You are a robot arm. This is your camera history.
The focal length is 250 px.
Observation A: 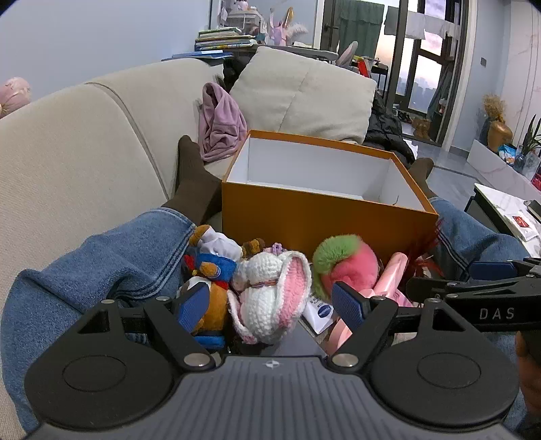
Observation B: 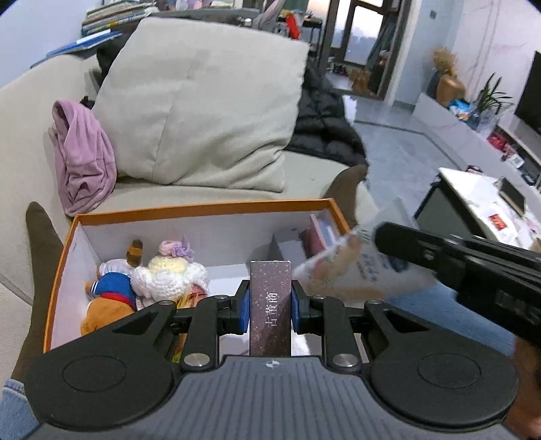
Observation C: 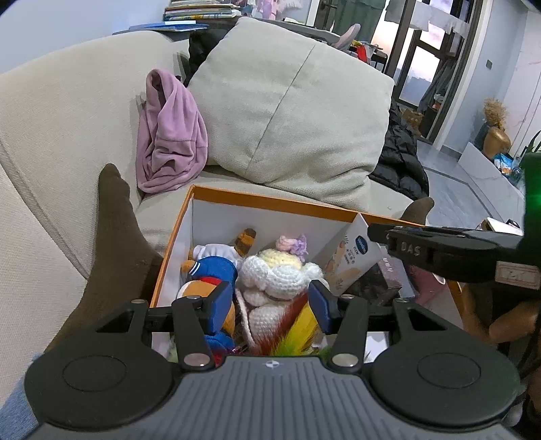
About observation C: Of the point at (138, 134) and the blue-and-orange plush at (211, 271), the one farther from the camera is the point at (138, 134).
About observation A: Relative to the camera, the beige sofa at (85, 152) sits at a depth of 0.277 m.
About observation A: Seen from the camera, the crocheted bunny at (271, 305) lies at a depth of 0.217 m.
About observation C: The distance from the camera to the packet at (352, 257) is 0.264 m.
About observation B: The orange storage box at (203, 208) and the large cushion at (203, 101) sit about 0.258 m from each other.
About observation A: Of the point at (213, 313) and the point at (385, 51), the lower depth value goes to the point at (213, 313).
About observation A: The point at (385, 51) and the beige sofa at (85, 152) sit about 3.446 m from each other.
